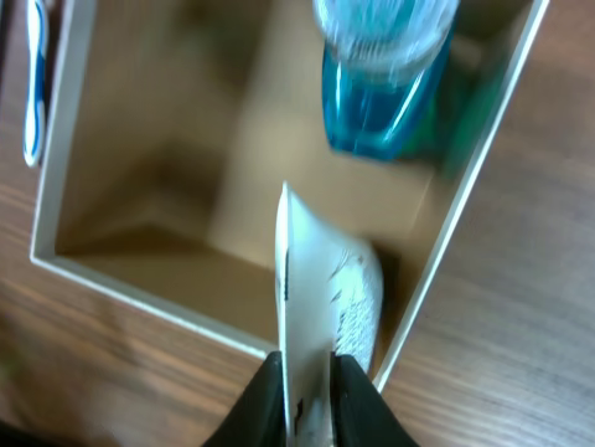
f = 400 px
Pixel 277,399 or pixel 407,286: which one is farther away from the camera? pixel 407,286
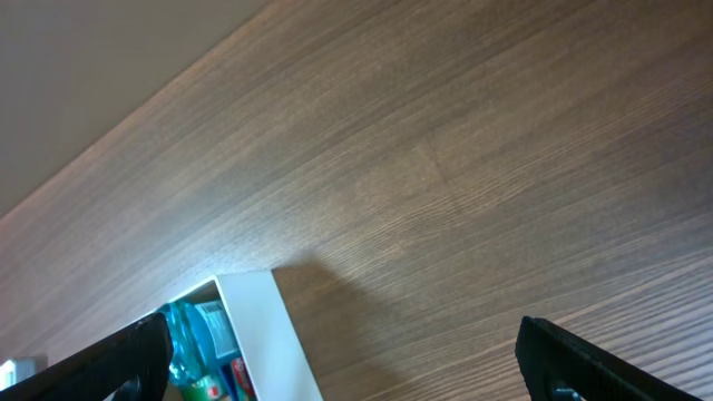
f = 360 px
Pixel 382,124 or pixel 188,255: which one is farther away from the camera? pixel 188,255
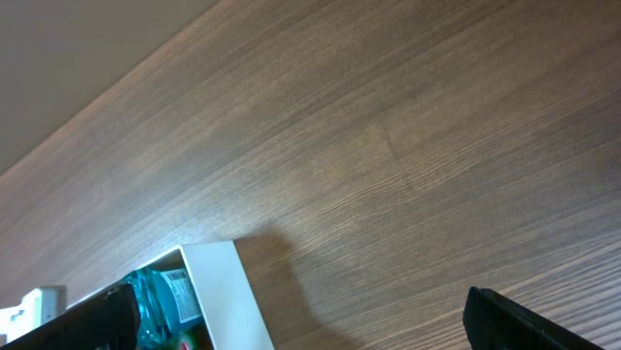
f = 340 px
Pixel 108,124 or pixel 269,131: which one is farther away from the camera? pixel 108,124
